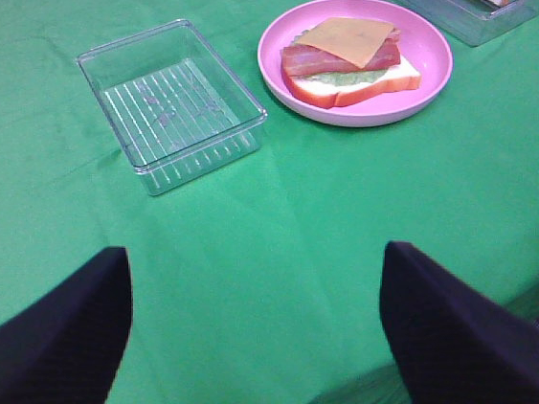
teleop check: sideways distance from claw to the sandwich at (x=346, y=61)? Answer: Right 105 mm
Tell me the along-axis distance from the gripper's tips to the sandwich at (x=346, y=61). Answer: 408 mm
